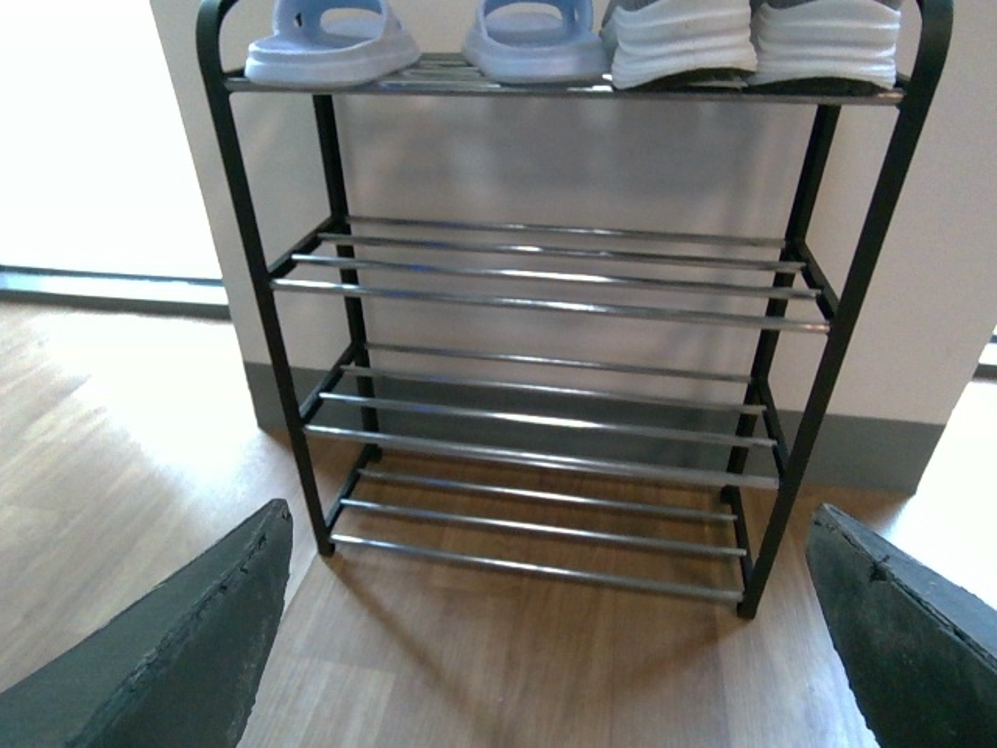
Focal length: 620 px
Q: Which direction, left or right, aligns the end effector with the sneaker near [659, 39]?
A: Right
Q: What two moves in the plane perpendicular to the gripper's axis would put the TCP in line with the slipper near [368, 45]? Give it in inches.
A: 4 inches left; 2 inches up
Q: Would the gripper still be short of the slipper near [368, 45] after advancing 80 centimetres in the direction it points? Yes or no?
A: No
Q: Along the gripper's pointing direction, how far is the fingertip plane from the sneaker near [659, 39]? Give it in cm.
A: 35 centimetres
